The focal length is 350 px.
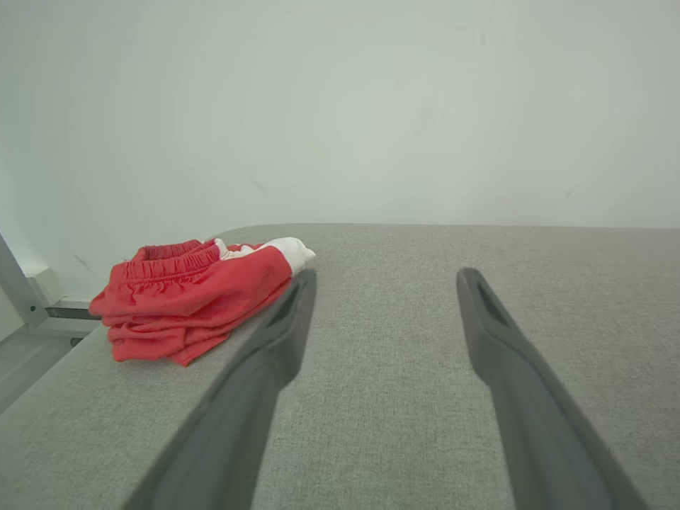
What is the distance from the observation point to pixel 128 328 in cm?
28.2

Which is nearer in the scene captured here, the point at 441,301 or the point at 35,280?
the point at 441,301

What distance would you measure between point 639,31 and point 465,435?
2.133 feet

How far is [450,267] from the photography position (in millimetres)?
358

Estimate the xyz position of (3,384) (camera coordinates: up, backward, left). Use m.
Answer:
(-0.286, -0.795, 0.743)

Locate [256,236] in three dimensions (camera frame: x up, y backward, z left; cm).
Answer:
(2.5, -51.9, 12.0)

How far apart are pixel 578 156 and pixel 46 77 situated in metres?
0.984

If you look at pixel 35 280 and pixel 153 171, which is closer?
pixel 153 171

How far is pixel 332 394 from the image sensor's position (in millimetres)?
240

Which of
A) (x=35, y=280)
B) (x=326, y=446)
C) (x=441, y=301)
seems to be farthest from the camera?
(x=35, y=280)

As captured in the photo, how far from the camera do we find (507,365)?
0.250 ft

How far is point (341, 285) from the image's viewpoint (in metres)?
0.353

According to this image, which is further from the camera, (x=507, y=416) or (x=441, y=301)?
(x=441, y=301)

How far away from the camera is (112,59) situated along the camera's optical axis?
0.652 metres

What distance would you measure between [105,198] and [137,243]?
0.356 feet

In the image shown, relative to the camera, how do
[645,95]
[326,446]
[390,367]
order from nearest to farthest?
[326,446] < [390,367] < [645,95]

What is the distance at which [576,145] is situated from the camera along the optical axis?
55.0 centimetres

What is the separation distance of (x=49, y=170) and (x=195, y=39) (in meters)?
0.441

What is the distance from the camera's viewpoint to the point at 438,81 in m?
0.557

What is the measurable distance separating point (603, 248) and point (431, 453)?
33.8 centimetres

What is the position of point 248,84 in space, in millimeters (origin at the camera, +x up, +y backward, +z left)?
(293, -621, 155)

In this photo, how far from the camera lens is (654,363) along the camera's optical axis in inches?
8.63

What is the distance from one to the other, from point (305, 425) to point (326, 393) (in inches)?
1.04
